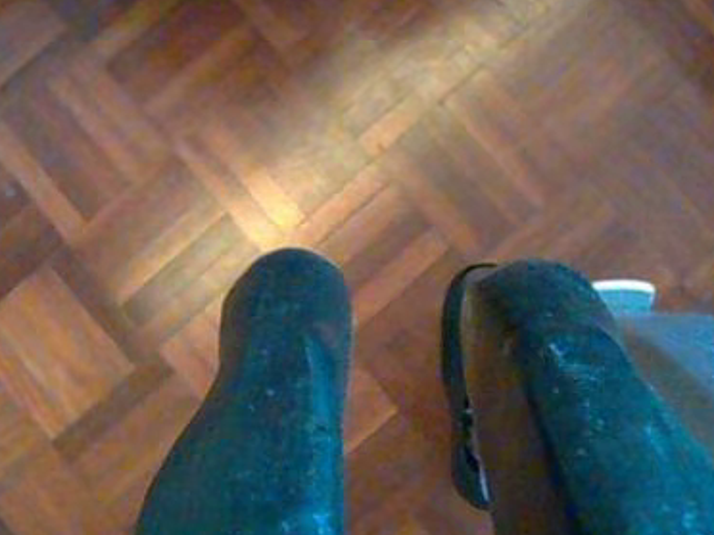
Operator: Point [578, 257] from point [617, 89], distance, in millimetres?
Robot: 148 millimetres
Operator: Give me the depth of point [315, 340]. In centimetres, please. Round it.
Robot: 8 centimetres
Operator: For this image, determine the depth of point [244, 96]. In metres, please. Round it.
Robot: 0.66 metres
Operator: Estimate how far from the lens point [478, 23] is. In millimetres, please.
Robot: 662 millimetres
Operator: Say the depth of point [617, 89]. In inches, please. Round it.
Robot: 26 inches
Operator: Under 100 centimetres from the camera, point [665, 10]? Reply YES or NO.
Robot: YES
